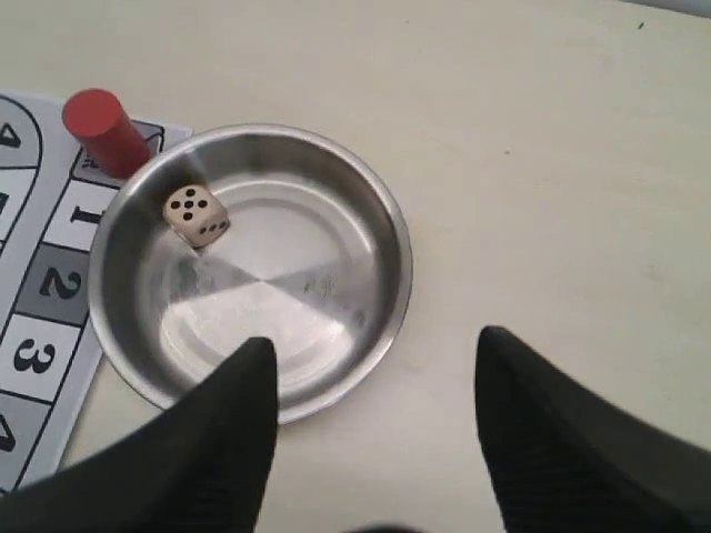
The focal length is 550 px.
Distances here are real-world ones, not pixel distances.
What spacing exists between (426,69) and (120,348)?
0.287 metres

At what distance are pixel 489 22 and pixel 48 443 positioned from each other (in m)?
0.418

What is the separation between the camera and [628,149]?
397 mm

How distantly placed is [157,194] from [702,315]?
1.152 ft

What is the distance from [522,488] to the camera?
0.093 meters

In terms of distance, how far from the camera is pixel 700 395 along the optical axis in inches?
13.17

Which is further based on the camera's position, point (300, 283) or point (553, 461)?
point (300, 283)

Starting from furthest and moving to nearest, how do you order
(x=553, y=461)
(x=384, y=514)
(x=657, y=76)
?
1. (x=657, y=76)
2. (x=384, y=514)
3. (x=553, y=461)

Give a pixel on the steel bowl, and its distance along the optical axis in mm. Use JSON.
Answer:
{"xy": [367, 210], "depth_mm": 345}

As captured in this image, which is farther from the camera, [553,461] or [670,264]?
[670,264]

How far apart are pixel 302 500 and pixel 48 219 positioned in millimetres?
236

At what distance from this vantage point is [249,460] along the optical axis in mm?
96

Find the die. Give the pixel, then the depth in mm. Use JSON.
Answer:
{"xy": [196, 214], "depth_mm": 329}

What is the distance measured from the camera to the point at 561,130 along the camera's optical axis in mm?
401

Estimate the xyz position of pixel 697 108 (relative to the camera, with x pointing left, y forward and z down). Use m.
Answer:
(-0.257, 0.415, -0.102)

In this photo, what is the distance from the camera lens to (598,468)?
0.065 metres

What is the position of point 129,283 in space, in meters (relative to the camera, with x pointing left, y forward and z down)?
(0.132, 0.324, 0.023)

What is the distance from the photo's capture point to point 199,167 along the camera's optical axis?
345 millimetres

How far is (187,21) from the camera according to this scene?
1.380 ft
